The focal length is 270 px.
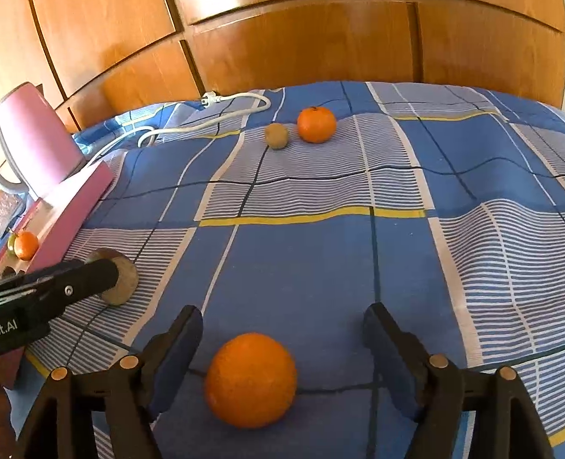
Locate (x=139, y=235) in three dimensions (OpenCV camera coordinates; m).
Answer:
(-0.121, 0.005, 0.203)

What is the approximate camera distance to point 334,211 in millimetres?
173

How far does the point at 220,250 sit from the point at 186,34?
425 millimetres

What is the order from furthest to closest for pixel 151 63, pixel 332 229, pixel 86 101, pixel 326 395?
pixel 86 101
pixel 151 63
pixel 332 229
pixel 326 395

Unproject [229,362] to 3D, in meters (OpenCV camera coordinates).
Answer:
(-0.019, 0.048, 0.086)

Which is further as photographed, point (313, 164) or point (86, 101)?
point (86, 101)

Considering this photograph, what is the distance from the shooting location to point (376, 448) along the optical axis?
2.65 inches

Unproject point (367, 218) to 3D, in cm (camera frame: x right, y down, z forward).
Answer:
(5.3, -0.7, 16.2)

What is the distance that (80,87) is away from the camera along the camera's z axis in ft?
1.365

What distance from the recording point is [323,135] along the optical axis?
0.775ft

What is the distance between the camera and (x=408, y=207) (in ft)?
0.524

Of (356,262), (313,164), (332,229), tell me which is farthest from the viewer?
(313,164)

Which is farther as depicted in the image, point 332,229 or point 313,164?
point 313,164

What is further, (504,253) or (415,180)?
(415,180)

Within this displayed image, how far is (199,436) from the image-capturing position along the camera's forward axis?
0.083 meters

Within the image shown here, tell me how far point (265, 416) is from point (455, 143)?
0.840 feet

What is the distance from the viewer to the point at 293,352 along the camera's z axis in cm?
10.9

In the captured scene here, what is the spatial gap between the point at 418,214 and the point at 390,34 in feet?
1.152

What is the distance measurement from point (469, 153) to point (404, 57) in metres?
0.266

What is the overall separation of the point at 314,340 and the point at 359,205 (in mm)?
96

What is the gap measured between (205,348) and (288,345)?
42 mm

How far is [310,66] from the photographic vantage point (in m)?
0.378

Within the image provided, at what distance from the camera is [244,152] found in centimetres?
26.3
